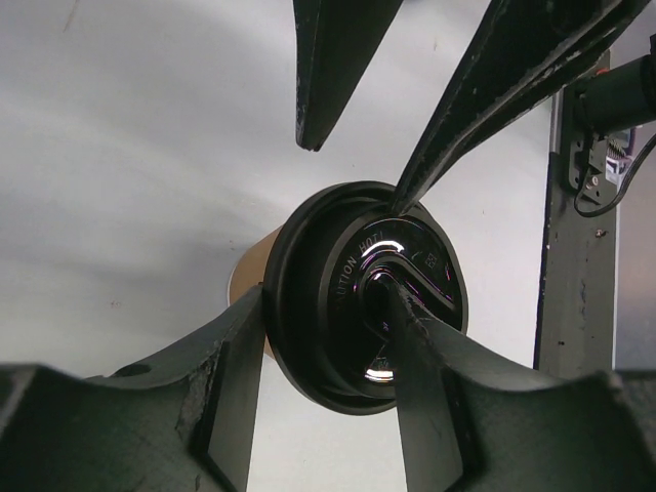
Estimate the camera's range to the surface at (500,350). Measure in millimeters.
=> 330 millimeters
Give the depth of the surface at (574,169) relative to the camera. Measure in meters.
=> 0.399 meters
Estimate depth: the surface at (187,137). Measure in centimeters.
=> 21.7 centimeters
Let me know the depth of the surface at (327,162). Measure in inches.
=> 10.3 inches
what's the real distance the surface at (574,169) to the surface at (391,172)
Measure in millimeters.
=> 232 millimeters
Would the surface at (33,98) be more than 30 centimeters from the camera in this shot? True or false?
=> False
